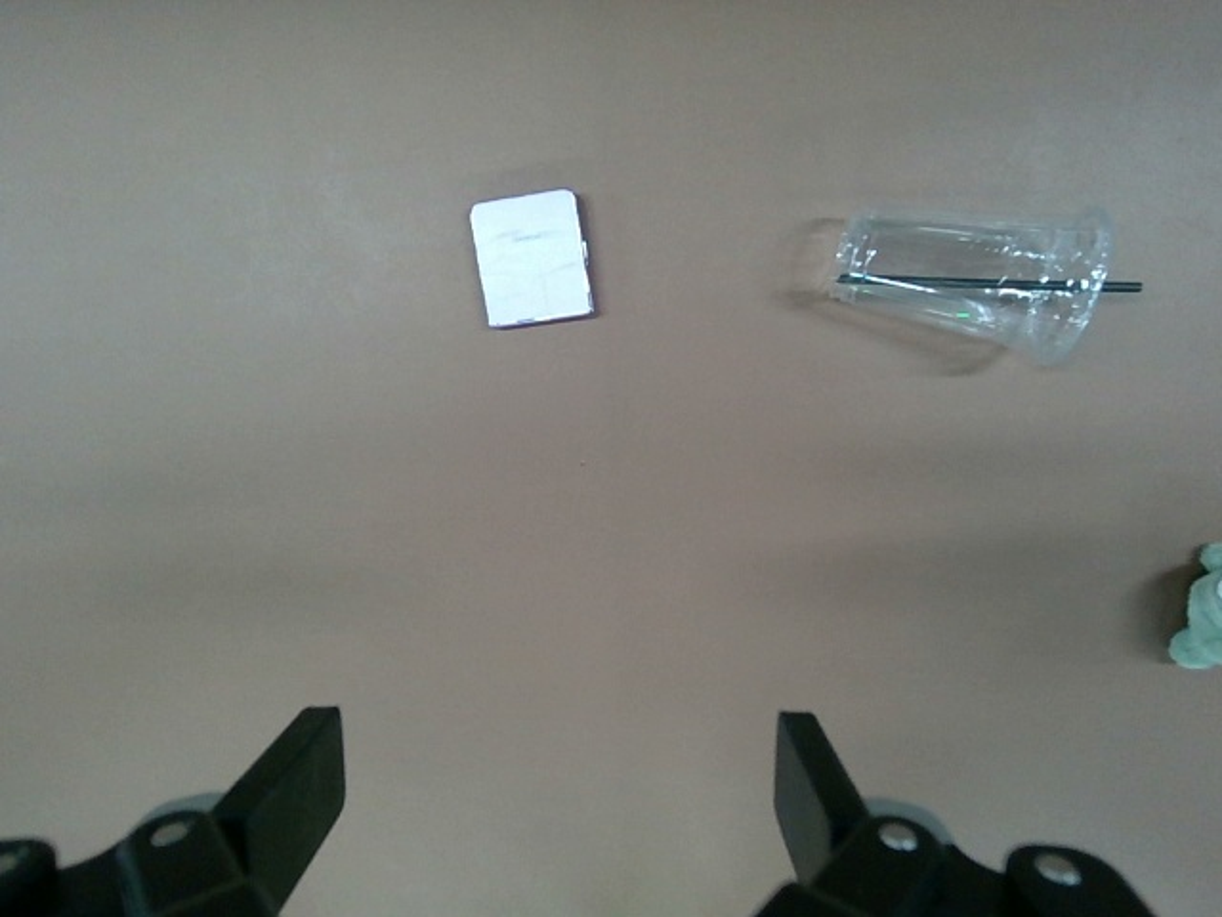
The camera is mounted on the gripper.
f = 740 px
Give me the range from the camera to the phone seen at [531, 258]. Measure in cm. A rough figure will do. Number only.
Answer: 52
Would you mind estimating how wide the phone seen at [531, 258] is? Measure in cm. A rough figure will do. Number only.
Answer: 8
